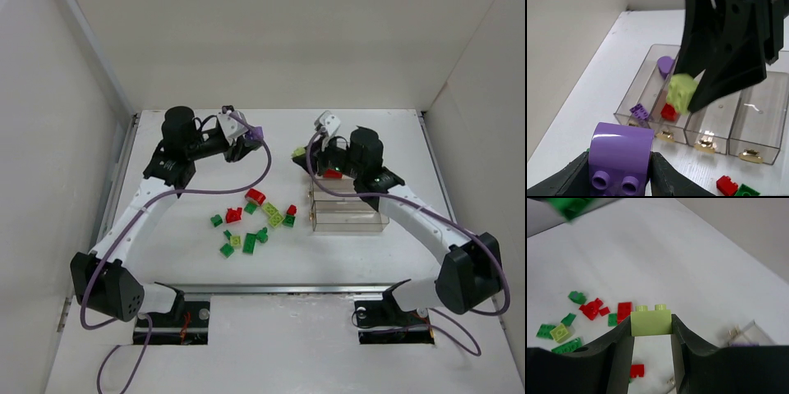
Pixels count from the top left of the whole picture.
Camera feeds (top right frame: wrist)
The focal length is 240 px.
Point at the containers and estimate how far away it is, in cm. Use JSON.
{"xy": [765, 112], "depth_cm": 48.1}
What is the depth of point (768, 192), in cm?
40.7
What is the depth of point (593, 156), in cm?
12.5
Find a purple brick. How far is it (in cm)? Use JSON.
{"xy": [619, 170], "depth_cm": 12.3}
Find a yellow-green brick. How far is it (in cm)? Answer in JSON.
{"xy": [682, 93], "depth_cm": 23.4}
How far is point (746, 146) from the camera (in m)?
0.409
